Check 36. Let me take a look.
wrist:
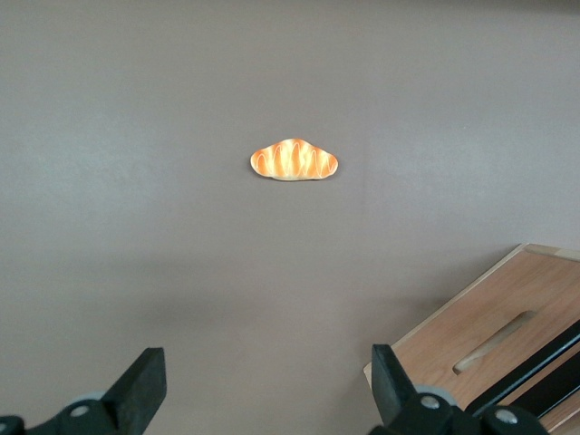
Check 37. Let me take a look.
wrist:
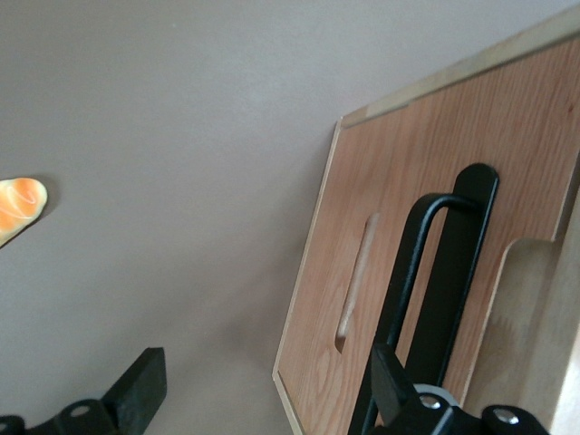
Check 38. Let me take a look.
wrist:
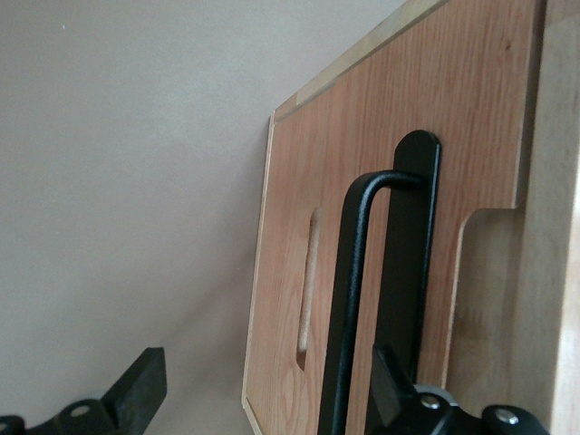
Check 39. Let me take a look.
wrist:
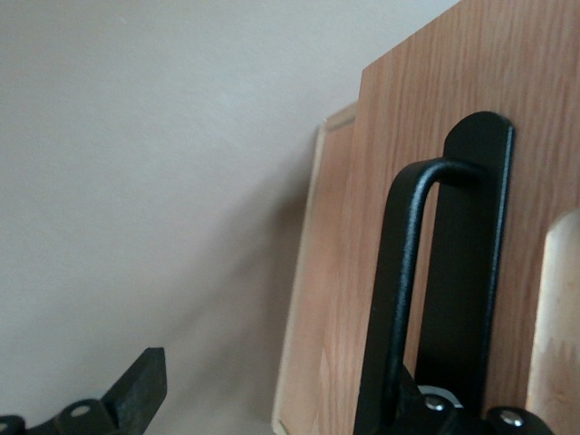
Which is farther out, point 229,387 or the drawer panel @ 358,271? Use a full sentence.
Comparing point 229,387 with the drawer panel @ 358,271, the object at greater depth is point 229,387.
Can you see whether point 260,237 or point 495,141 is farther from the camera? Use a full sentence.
Between point 495,141 and point 260,237, the one that lies farther from the camera is point 260,237.
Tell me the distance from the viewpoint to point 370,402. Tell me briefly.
Point 370,402 has a depth from the camera of 11.7cm.
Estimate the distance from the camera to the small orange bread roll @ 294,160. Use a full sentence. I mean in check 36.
The small orange bread roll @ 294,160 is at a depth of 52.8cm.
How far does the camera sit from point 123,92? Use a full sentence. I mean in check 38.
Seen from the camera, point 123,92 lies at a depth of 33.5cm.
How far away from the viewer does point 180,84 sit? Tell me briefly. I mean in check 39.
The estimated depth of point 180,84 from the camera is 32.2cm.
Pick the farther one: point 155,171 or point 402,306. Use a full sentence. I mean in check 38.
Out of point 155,171 and point 402,306, the one further from the camera is point 155,171.
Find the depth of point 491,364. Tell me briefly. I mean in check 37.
Point 491,364 has a depth from the camera of 16.2cm.
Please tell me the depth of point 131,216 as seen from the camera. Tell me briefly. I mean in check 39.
The distance between the lens and point 131,216 is 31.1cm.
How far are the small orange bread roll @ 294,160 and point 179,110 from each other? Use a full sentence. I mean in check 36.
Taking depth into account, the small orange bread roll @ 294,160 and point 179,110 are 20.1cm apart.
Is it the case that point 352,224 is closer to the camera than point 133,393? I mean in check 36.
no
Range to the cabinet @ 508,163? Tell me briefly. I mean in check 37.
The cabinet @ 508,163 is at a depth of 17.3cm.
